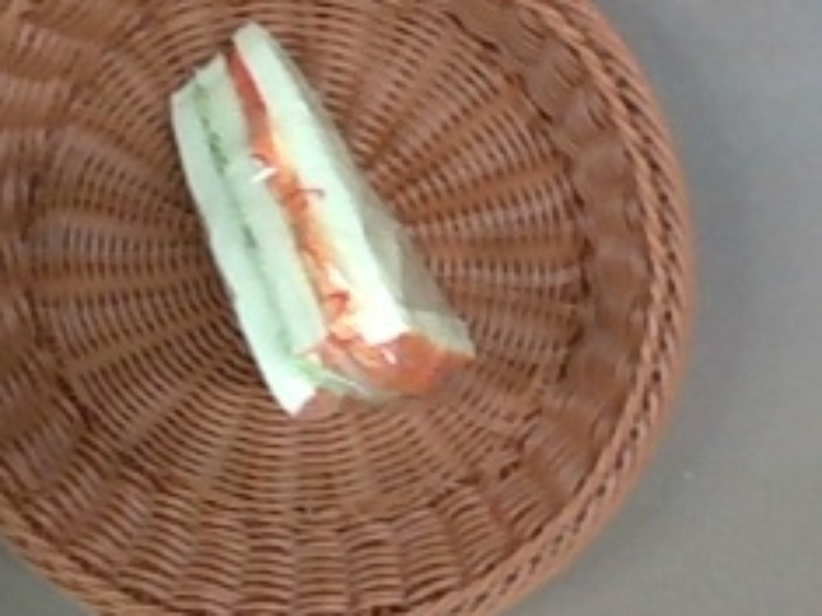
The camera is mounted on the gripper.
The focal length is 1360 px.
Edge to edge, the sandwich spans 5.7 centimeters.
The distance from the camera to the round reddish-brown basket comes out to 53.9 centimeters.
